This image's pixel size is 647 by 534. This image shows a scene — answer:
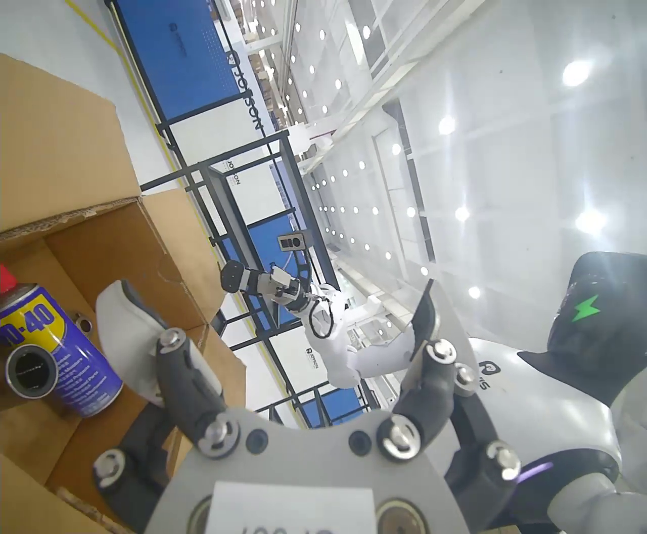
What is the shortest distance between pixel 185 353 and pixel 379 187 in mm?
7262

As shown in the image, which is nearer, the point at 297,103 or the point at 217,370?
the point at 217,370

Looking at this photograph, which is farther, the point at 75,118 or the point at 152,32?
the point at 152,32

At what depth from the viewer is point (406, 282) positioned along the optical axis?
711.7cm

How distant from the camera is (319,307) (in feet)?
1.64

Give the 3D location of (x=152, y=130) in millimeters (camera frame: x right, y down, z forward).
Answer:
(-1617, -1450, 2398)

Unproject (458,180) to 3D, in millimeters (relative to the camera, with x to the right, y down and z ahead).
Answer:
(2981, -1824, 4731)

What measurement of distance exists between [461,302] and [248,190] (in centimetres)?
553.1

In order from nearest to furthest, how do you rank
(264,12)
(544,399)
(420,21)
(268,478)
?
1. (268,478)
2. (544,399)
3. (420,21)
4. (264,12)

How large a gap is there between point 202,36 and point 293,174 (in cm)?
271.0

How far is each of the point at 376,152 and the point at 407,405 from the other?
7.22 metres

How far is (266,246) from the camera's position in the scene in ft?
10.11

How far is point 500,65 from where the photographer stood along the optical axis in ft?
11.09

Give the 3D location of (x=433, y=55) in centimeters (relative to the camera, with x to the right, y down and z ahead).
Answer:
(229.4, -396.5, 417.7)

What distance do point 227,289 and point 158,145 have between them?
278.9 centimetres

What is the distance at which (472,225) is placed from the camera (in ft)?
15.78

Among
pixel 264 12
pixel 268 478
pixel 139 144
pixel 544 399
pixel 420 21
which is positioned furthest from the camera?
pixel 264 12

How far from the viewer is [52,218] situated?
183 millimetres

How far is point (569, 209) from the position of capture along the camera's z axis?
3391 millimetres

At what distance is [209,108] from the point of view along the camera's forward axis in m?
2.55

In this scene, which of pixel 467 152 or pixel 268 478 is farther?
pixel 467 152

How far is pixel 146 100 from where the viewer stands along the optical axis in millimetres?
2412

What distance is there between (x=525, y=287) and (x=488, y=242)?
1053 mm
